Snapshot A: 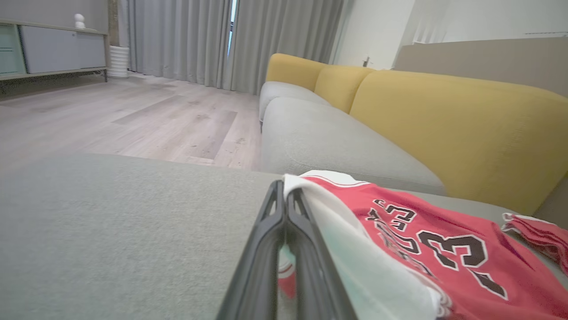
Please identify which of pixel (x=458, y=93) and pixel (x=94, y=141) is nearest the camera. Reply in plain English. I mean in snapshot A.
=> The nearer one is pixel (x=458, y=93).
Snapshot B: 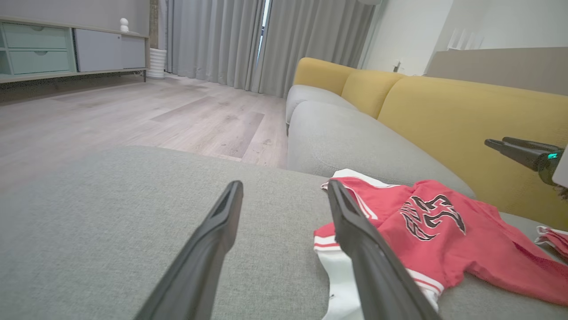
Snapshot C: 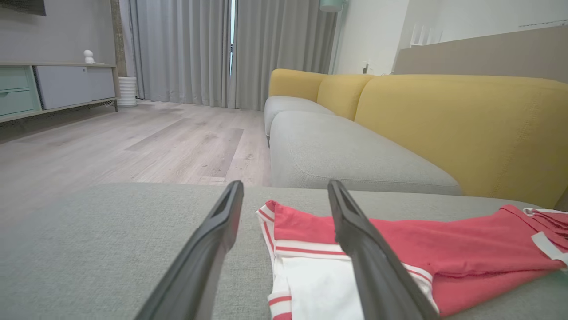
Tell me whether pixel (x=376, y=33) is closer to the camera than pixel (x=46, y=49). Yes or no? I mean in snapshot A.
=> No
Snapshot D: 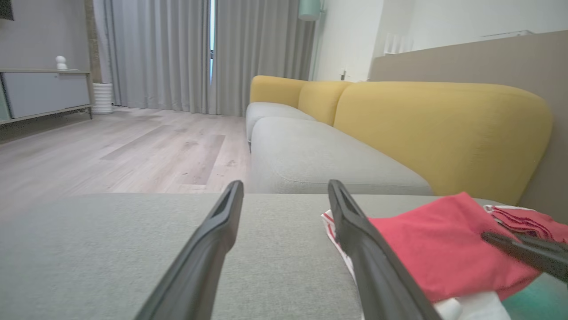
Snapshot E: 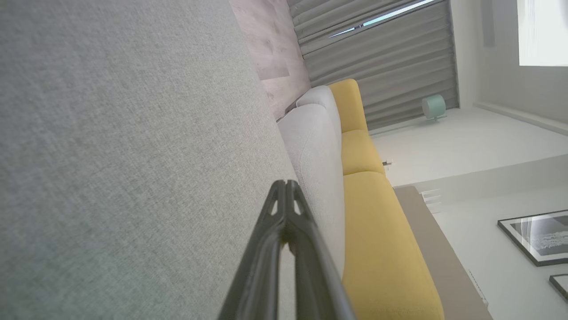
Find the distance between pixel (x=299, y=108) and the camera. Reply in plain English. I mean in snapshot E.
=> I'd say 1.43 m.
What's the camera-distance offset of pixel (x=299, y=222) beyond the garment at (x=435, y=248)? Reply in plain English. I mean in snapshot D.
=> 0.10 m farther.
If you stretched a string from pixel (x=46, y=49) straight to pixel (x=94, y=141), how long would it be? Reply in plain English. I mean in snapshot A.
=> Best guess: 1.16 m.
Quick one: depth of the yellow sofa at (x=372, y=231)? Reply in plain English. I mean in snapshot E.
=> That's 1.09 m.
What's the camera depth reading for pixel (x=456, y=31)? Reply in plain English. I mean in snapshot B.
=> Looks like 1.48 m.
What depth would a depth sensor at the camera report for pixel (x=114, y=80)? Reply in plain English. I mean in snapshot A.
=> Maybe 2.46 m.
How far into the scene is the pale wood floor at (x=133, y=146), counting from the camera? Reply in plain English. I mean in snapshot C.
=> Roughly 1.50 m from the viewpoint.
